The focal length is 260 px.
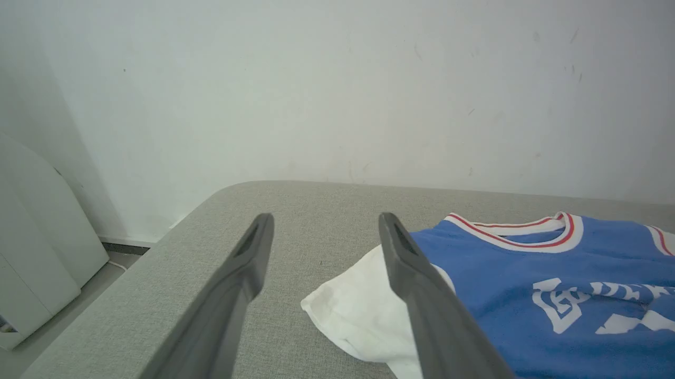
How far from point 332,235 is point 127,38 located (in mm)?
630

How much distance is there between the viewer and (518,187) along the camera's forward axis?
57.3cm

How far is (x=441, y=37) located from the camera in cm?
46.0

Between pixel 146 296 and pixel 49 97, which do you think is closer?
pixel 146 296

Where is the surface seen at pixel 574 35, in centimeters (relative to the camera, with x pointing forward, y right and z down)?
(42.0, 41.6, -26.2)

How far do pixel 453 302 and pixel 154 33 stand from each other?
2.355 feet

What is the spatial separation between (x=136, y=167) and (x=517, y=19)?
964mm

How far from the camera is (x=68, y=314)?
71.5 centimetres

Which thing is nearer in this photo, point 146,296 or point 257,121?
point 146,296

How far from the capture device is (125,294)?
29.0cm

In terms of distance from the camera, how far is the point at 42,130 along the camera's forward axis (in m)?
0.717

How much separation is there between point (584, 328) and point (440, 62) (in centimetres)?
44.7

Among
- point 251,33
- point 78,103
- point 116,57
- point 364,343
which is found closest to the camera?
point 364,343

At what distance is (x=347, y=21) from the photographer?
47.2 centimetres

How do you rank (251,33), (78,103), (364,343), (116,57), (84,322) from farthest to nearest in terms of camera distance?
(78,103), (116,57), (251,33), (84,322), (364,343)

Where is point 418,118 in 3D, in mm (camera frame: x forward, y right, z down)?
(539, 176, -139)

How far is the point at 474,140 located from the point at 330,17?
14.88 inches

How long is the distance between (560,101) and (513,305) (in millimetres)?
458

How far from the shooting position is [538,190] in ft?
1.863

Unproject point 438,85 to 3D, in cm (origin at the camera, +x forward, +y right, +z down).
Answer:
(50.0, 20.2, -19.6)

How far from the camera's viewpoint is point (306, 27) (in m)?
0.489

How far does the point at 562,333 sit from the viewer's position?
19.5 cm

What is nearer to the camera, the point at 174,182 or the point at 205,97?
the point at 205,97
